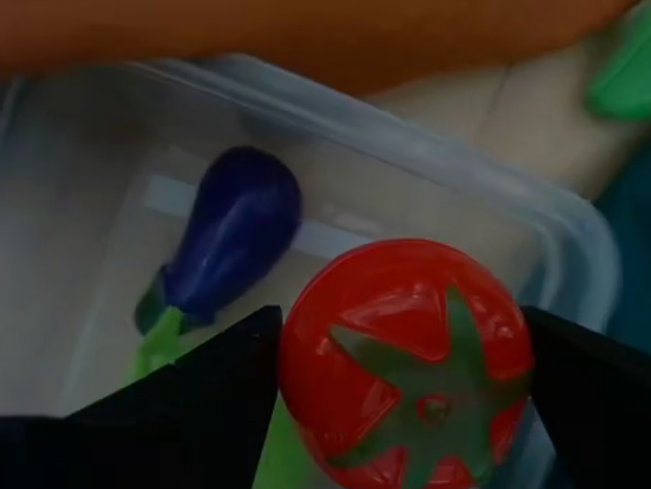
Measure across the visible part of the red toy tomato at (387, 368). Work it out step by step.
Physical size: about 5.0 cm
Edge pixels: (280, 368), (531, 368)
Apparent size = 531 - 280 = 251 px
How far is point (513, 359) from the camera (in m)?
0.087
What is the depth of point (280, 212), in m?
0.143
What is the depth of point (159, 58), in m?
0.091
